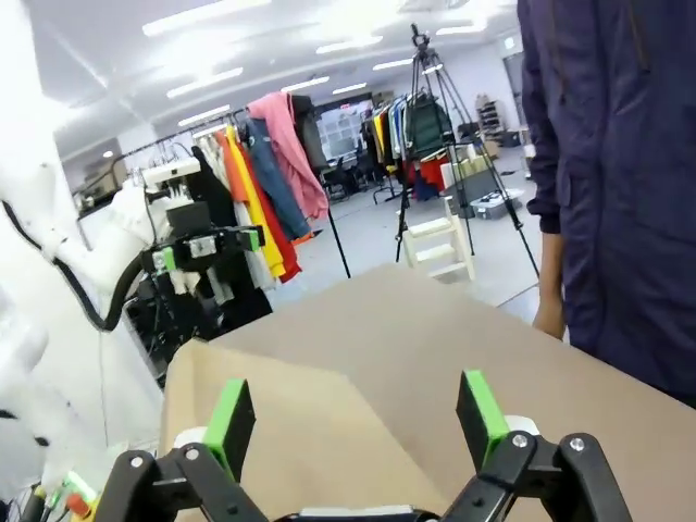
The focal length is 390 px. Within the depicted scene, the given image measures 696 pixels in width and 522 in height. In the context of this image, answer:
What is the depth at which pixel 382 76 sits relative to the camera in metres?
5.626

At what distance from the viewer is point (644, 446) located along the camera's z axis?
284 mm

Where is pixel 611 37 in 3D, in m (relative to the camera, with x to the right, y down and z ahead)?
(0.296, -0.262, 0.318)

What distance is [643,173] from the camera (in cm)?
33.3

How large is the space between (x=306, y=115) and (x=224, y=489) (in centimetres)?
207.1

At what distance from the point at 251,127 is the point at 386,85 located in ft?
15.020

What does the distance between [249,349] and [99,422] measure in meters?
1.038

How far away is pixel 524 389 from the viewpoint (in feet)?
1.428

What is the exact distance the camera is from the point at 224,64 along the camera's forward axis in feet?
14.115

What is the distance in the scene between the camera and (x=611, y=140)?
363 millimetres

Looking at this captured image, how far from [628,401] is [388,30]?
572.9 centimetres

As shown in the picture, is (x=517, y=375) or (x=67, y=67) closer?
(x=517, y=375)

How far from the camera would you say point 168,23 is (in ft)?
8.173

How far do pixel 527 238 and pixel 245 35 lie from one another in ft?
11.309

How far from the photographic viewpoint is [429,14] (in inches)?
176.33

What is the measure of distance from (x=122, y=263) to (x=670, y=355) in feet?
2.395

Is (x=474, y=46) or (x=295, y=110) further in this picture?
(x=474, y=46)

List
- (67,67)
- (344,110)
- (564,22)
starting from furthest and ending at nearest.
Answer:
1. (344,110)
2. (67,67)
3. (564,22)

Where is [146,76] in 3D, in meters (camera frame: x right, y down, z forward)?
(-2.216, -2.105, 3.539)

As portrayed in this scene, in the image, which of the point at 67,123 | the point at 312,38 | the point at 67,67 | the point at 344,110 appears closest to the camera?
the point at 67,67

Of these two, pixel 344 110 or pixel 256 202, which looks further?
pixel 344 110

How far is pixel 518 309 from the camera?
216.8 cm

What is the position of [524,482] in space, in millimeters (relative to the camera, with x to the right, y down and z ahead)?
(51, 62, 96)
